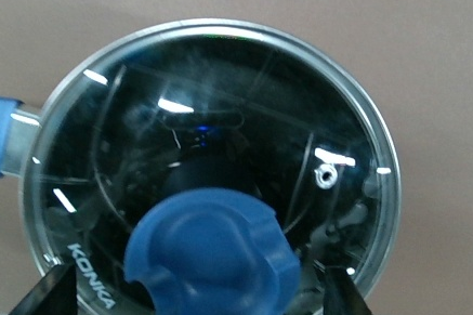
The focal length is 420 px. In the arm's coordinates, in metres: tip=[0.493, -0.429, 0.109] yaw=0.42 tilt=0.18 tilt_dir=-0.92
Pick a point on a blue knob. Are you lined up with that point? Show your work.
Blue knob: at (211, 263)
Spot straight below the gripper: (202, 274)
Gap right in the image ≈ 0.003 m
Gap up in the image ≈ 0.015 m
Image right, in the arm's axes = (cos(yaw), sin(yaw)) = (cos(0.42), sin(0.42)) = (0.913, 0.408)
Image up, in the arm's axes = (-sin(yaw), cos(yaw)) = (-0.408, 0.913)
Move = gap right * image right + gap up * image up = 0.003 * (0.913, 0.408) + 0.015 * (-0.408, 0.913) = (-0.003, 0.015) m
Target = tip + move = (0.493, -0.429) + (-0.003, 0.015) = (0.490, -0.414) m
Distance to move = sqrt((-0.003)^2 + 0.015^2) = 0.015 m
Lined up (within 0.02 m)? 0.015 < 0.02, so yes
